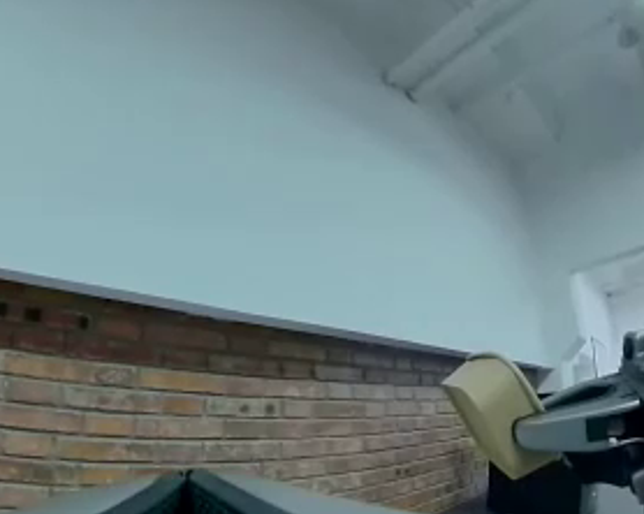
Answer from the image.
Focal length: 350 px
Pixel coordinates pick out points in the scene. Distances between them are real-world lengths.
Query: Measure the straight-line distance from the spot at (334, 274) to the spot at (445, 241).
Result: They're about 864 millimetres apart.
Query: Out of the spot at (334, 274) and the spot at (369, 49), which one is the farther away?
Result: The spot at (369, 49) is more distant.
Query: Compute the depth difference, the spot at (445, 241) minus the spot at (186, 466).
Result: Roughly 1056 millimetres.
